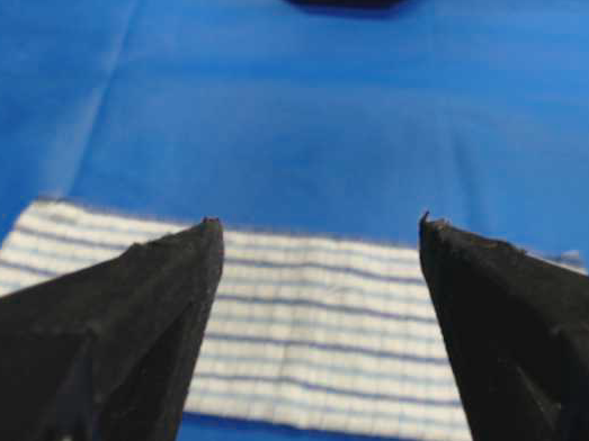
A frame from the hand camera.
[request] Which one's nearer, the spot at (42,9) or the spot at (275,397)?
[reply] the spot at (275,397)
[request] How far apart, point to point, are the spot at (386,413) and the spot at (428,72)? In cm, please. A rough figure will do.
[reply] around 31 centimeters
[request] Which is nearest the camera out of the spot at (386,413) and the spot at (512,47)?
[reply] the spot at (386,413)
